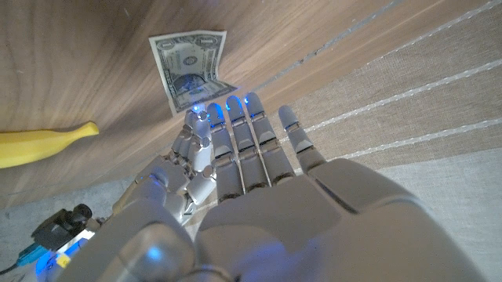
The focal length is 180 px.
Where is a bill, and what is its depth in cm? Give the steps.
Location: (190, 66)
Edges: (160, 76), (220, 58)
Apparent span = sqrt((220 - 160)^2 + (76 - 58)^2) = 63 px
Actual span: about 6.7 cm
Distance from the camera = focal length * actual span / apparent span = 180 * 6.7 / 63 = 19.1 cm
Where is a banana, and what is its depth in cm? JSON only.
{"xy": [47, 145], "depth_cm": 20.1}
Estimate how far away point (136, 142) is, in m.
0.372
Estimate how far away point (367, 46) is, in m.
0.331
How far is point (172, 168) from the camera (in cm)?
23.5
